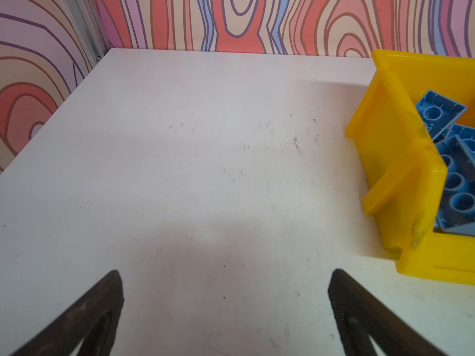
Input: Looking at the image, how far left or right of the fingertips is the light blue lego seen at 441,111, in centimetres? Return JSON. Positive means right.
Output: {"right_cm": 19.9}
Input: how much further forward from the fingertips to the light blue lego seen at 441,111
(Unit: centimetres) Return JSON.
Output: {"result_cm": 13.0}
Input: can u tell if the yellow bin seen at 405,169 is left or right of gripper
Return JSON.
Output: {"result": "right"}
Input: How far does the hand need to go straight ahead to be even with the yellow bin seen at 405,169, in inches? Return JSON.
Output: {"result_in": 2.5}
